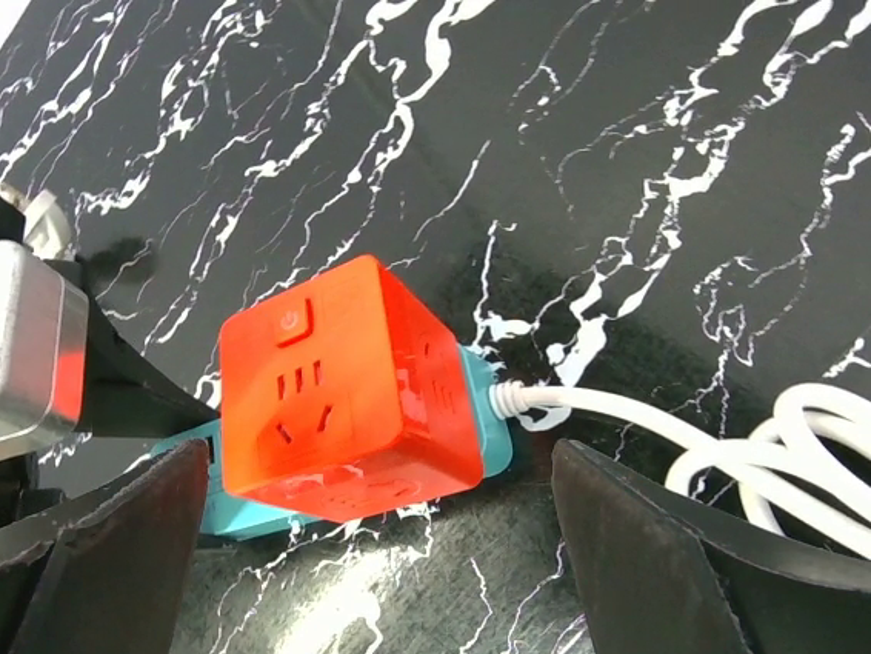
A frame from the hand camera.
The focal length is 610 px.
Looking down the gripper's axis, the fingertips are behind the plug located at x=348, y=394 by 1.8 centimetres.
The side offset from the fingertips to the plug located at x=348, y=394 works out to 0.8 centimetres to the left.
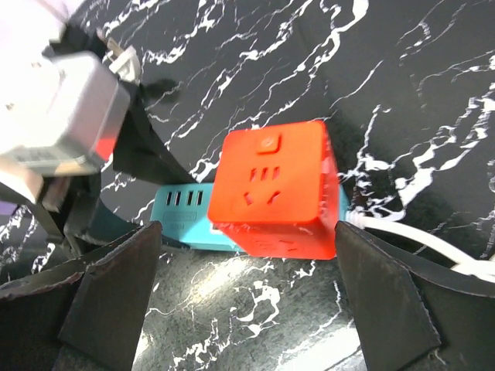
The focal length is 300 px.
Looking down the gripper's axis, the fingertips are behind the strip located at x=182, y=209 by 6.7 centimetres.
The side offset from the fingertips to the strip located at x=182, y=209 works out to 5.4 centimetres to the left.
